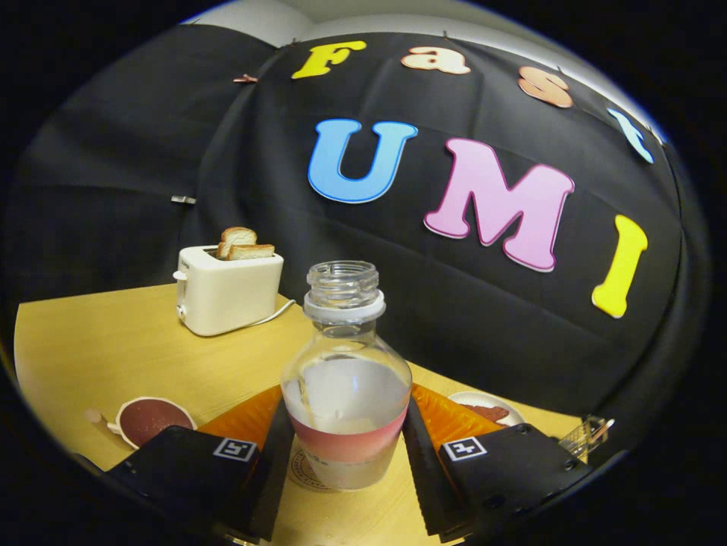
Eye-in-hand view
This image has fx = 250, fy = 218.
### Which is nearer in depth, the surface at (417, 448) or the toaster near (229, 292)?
the surface at (417, 448)

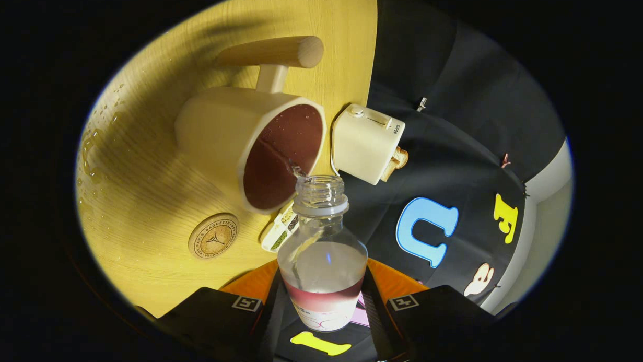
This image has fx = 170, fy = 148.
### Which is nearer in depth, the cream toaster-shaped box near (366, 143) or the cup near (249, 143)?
the cup

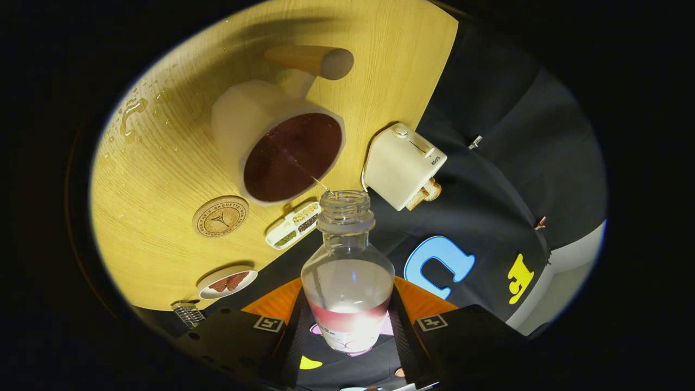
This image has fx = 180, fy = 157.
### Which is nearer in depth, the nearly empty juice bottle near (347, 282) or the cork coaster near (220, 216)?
the nearly empty juice bottle

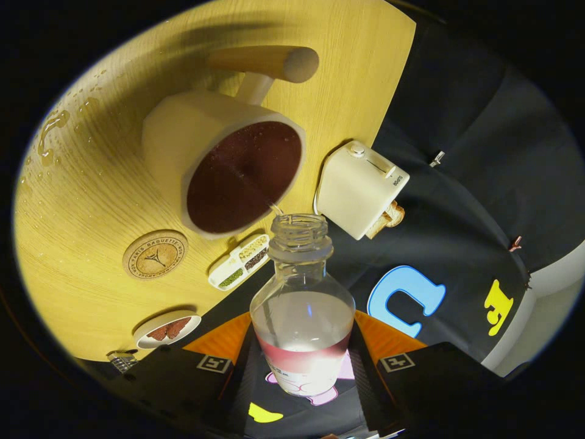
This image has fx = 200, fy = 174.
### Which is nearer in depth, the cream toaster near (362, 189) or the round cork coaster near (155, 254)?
the round cork coaster

